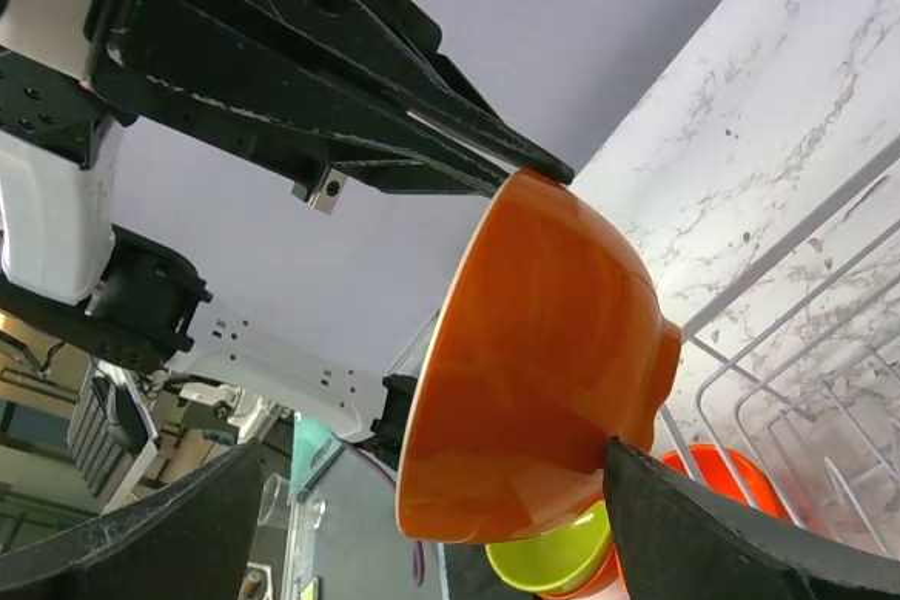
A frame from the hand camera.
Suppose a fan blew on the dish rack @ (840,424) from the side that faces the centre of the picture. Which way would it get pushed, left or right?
right
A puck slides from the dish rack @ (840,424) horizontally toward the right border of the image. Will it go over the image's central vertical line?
no
